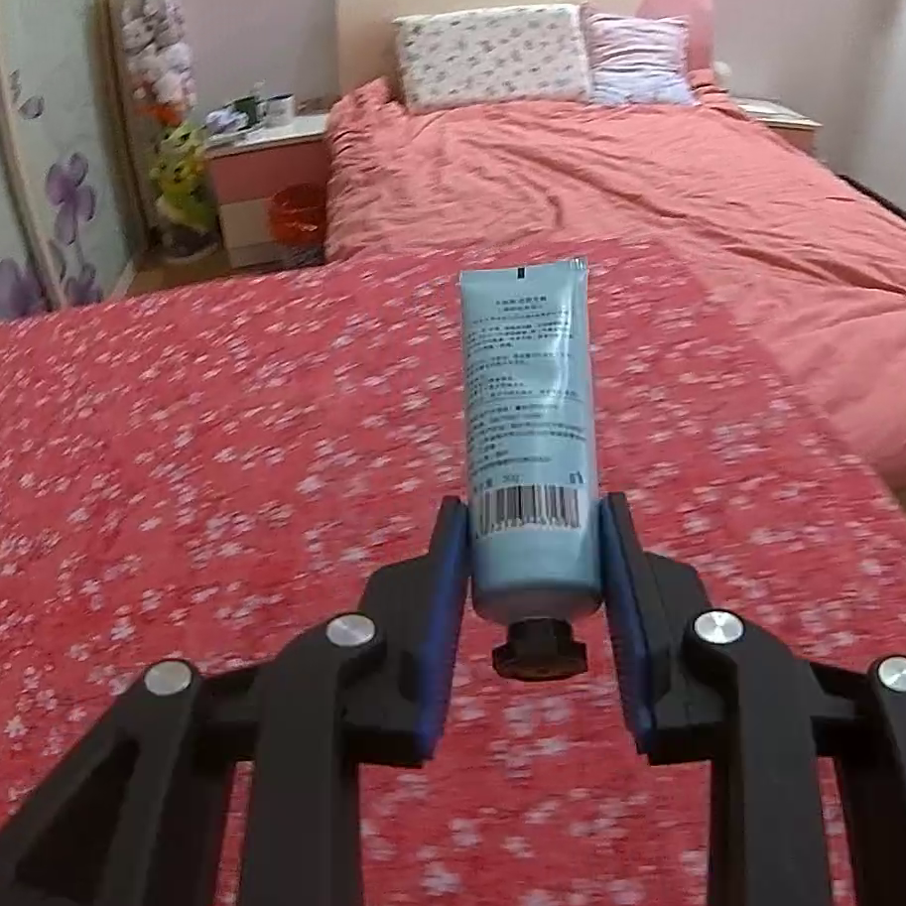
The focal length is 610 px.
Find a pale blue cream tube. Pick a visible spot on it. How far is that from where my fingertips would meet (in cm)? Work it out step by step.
Where the fingertips would meet: pixel (537, 530), depth ~ 13.1 cm
Pale blue cream tube: pixel (526, 319), depth ~ 13.6 cm
Forward = object depth - fingertip depth = 13.6 - 13.1 = 0.5 cm
Right of the fingertips ~ -0.2 cm
Down from the fingertips ~ -4.6 cm
Distance = sqrt(forward**2 + right**2 + down**2) = sqrt(0.5**2 + (-0.2)**2 + (-4.6)**2) = 4.6 cm
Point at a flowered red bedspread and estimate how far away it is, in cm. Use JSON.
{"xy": [151, 507], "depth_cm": 27.8}
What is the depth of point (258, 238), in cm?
185.7
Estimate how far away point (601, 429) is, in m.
0.35
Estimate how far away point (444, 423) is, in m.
0.35
